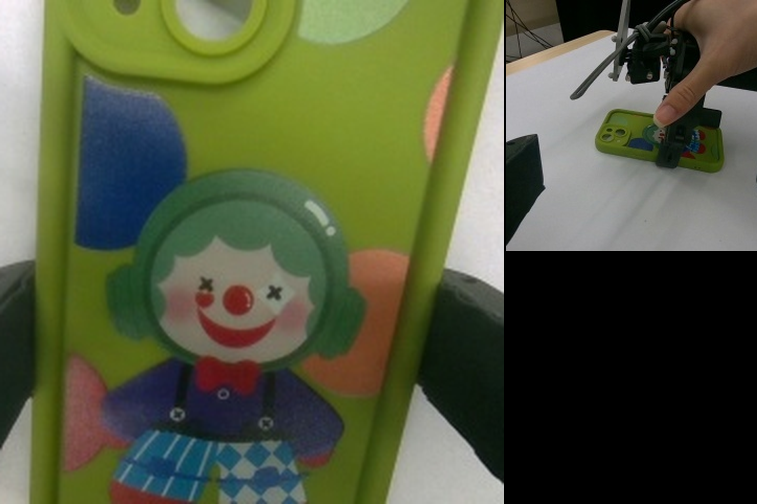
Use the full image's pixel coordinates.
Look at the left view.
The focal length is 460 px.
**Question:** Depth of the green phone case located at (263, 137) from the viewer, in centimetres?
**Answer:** 7.6 cm

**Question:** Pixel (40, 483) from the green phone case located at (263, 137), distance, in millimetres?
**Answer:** 77 mm

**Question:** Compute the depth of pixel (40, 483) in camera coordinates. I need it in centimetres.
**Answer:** 8.3 cm

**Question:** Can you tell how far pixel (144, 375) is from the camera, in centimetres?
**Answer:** 8.1 cm

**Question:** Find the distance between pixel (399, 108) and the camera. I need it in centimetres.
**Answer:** 7.8 cm

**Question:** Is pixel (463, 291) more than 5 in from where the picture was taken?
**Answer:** No

